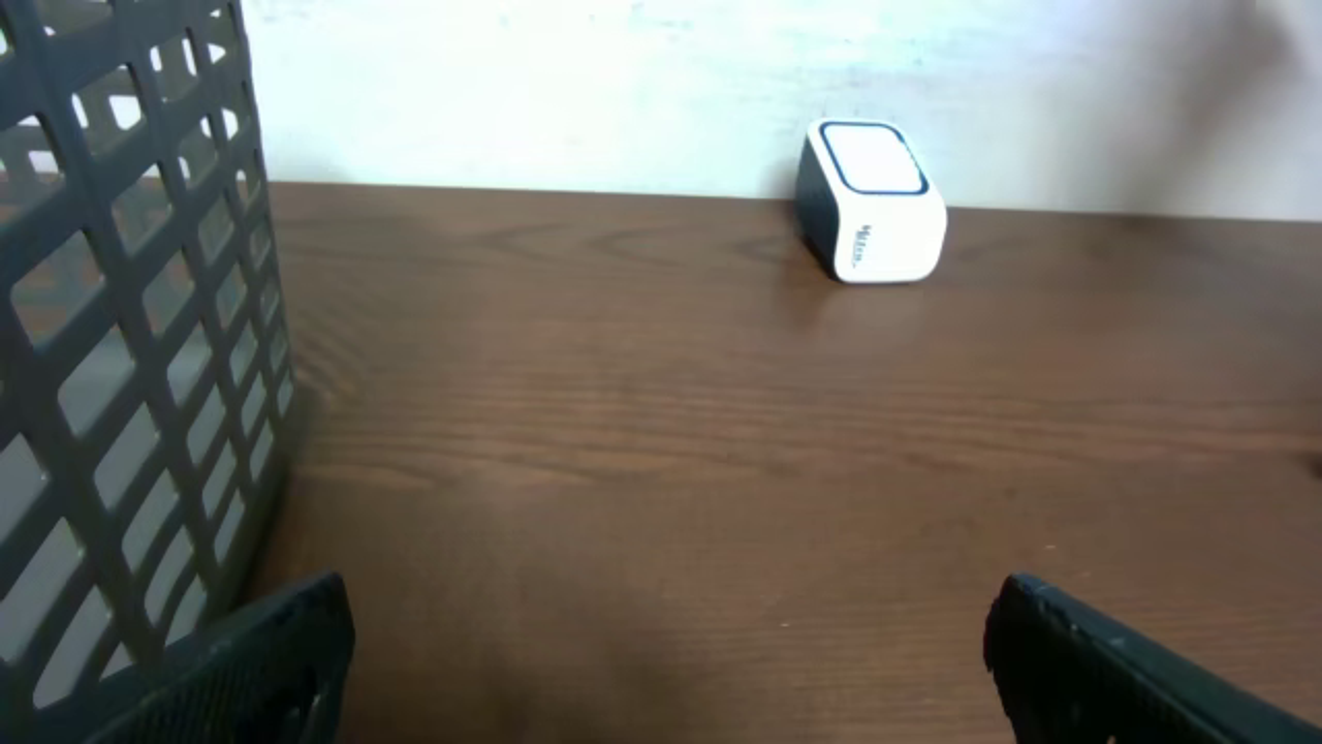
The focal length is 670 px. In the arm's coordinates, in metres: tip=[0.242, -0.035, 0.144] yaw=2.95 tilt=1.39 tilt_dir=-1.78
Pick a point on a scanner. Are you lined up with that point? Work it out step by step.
Scanner: at (872, 199)
Where the gripper would land if lowered vertically: below the image
Gap right in the image ~ 0.151 m
Gap up in the image ~ 0.384 m
Image right, in the arm's axes = (cos(yaw), sin(yaw)) = (cos(2.95), sin(2.95)) = (-0.982, 0.190)
Image up, in the arm's axes = (-sin(yaw), cos(yaw)) = (-0.190, -0.982)
Move = gap right * image right + gap up * image up = 0.151 * (-0.982, 0.190) + 0.384 * (-0.190, -0.982) = (-0.221, -0.348) m
Target = tip + move = (0.242, -0.035) + (-0.221, -0.348) = (0.021, -0.383) m
Length of the move = sqrt((-0.221)**2 + (-0.348)**2) = 0.412 m
Lined up (within 0.02 m)? 0.412 >= 0.02, so no
